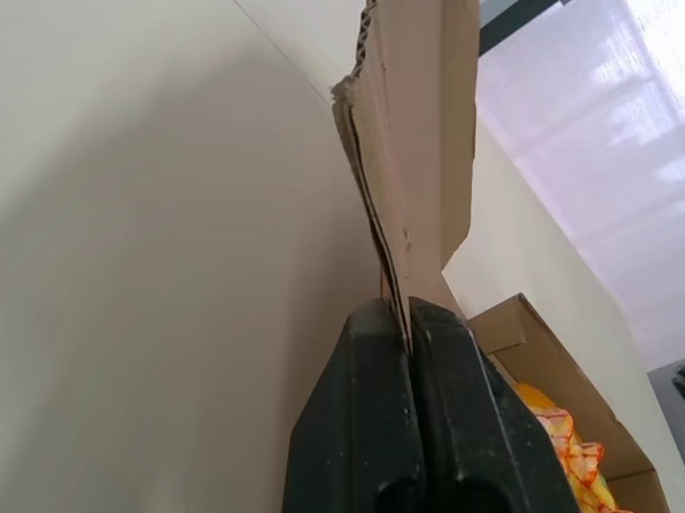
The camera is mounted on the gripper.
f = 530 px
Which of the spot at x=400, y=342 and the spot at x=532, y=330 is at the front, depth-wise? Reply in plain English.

the spot at x=400, y=342

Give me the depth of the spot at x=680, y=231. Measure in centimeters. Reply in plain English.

Roughly 93.3 centimeters from the viewpoint.

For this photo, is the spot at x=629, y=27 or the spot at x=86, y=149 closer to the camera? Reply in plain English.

The spot at x=86, y=149 is closer to the camera.

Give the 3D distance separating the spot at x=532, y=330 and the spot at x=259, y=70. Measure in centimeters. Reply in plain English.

They're about 21.9 centimeters apart.

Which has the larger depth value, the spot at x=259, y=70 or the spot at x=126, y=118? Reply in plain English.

The spot at x=259, y=70, by depth.

